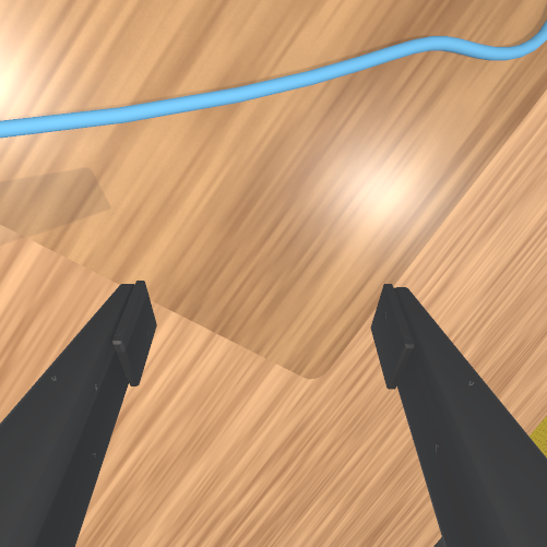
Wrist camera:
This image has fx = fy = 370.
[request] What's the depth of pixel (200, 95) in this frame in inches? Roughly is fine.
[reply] Looks like 6in.
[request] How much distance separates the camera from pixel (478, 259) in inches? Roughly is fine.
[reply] It's roughly 9in from the lens.
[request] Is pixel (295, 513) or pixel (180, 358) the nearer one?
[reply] It looks like pixel (180, 358) is nearer.
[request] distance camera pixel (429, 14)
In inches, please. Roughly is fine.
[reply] The depth is 7in.
